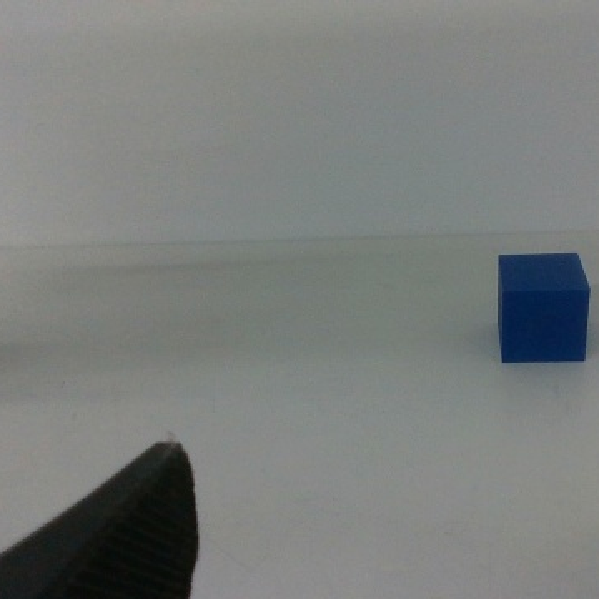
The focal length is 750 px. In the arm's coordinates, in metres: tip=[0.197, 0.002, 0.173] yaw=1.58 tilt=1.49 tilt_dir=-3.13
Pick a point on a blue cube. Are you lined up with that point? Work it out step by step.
Blue cube: at (543, 285)
Spot straight below the gripper: below the image
Gap right in the image ≈ 0.080 m
Gap up in the image ≈ 0.305 m
Image right, in the arm's axes = (cos(yaw), sin(yaw)) = (cos(1.58), sin(1.58)) = (-0.009, 1.000)
Image up, in the arm's axes = (-sin(yaw), cos(yaw)) = (-1.000, -0.009)
Move = gap right × image right + gap up × image up = 0.080 × (-0.009, 1.000) + 0.305 × (-1.000, -0.009) = (-0.306, 0.077) m
New position = tip + move = (0.197, 0.002) + (-0.306, 0.077) = (-0.109, 0.079) m
Distance to move = √((-0.306)² + 0.077²) = 0.316 m
Lined up (within 0.02 m)? 0.316 ≥ 0.02, so no
